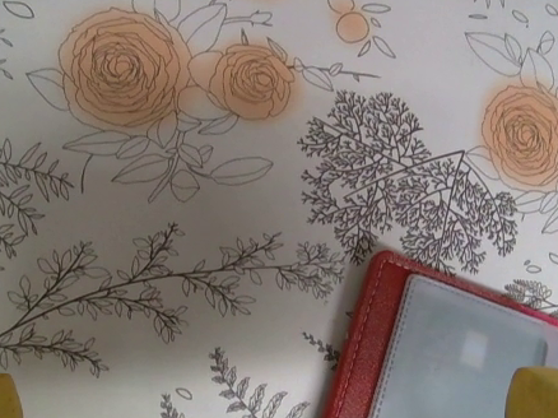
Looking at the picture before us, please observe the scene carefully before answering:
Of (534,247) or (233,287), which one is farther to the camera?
(534,247)

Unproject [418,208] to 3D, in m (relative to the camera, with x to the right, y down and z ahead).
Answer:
(0.048, 0.000, 0.174)

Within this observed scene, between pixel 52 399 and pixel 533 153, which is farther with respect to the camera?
pixel 533 153

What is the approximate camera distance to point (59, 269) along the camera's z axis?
0.141m

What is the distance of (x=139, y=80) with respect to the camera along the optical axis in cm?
15.5

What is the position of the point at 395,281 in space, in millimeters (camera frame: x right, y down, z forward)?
(37, 23, 159)

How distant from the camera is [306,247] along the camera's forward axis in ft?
0.530

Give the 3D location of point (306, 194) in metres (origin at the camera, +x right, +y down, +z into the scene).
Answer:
(0.009, -0.005, 0.164)

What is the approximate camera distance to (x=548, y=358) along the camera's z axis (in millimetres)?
169

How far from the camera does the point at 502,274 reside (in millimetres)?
179

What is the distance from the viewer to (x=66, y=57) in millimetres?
150

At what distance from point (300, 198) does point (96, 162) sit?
65mm

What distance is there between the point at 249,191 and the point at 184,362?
56 millimetres

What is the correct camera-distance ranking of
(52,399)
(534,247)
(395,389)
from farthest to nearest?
(534,247)
(395,389)
(52,399)

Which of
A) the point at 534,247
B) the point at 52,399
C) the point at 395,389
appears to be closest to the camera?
the point at 52,399

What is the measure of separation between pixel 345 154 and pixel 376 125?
16mm

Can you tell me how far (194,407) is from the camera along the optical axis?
14.6 cm

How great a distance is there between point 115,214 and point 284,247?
5.4cm

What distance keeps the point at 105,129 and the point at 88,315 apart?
0.184 ft

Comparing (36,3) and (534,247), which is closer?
(36,3)

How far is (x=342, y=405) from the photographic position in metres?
0.154

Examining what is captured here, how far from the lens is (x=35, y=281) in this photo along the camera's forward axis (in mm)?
139

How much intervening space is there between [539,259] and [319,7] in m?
0.120
